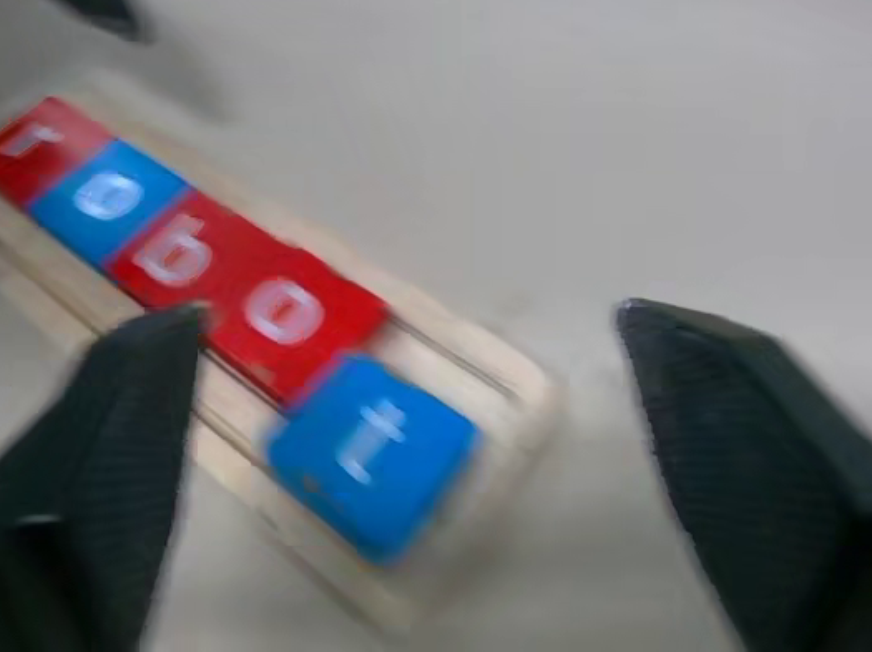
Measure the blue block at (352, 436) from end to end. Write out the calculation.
True size ~ 3.1 cm
Opposite edges: (307, 400), (435, 503)
Apparent size = sqrt((435 - 307)**2 + (503 - 400)**2) = 164 px
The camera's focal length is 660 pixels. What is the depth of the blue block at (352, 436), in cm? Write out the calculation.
Depth = focal length * true size / apparent size = 660 * 3.1 / 164 = 12.5 cm
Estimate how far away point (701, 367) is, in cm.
8.0
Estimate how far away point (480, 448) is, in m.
0.130
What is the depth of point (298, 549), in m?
0.121
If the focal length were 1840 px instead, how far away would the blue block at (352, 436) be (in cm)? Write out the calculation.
Depth = focal length * true size / apparent size = 1840 * 3.1 / 164 = 34.8 cm
